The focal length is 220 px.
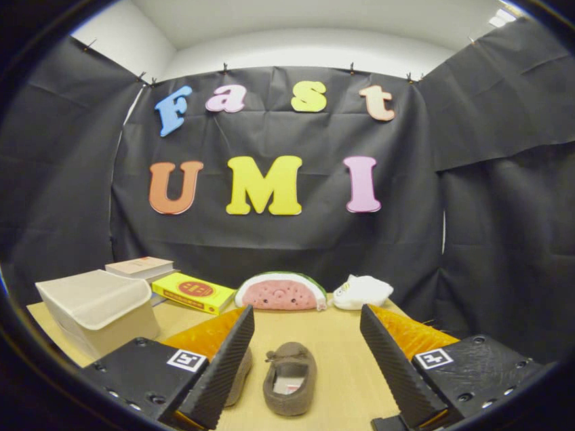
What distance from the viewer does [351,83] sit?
3.284 ft

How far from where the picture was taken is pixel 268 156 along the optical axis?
101.9 centimetres

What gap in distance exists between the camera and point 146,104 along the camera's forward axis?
1.04 metres

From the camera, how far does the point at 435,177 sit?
36.01 inches

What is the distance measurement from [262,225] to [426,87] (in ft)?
4.25

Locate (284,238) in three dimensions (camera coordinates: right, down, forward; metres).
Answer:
(-0.015, 0.121, 0.983)

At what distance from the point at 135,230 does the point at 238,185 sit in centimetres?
68.3

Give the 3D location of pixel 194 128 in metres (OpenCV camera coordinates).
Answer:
(-0.538, -0.546, 1.051)

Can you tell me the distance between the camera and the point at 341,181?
0.99 metres

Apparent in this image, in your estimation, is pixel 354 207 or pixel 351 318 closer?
pixel 351 318

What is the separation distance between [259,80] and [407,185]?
3.466 feet

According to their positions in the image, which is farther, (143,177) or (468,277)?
(143,177)

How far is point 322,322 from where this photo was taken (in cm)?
56.6

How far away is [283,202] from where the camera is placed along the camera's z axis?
39.47 inches

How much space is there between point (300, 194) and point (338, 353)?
2.541 ft

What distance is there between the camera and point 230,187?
1025 mm

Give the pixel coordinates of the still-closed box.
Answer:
(97, 307)

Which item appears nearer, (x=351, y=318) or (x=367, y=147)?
(x=351, y=318)

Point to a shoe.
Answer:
[289,376]
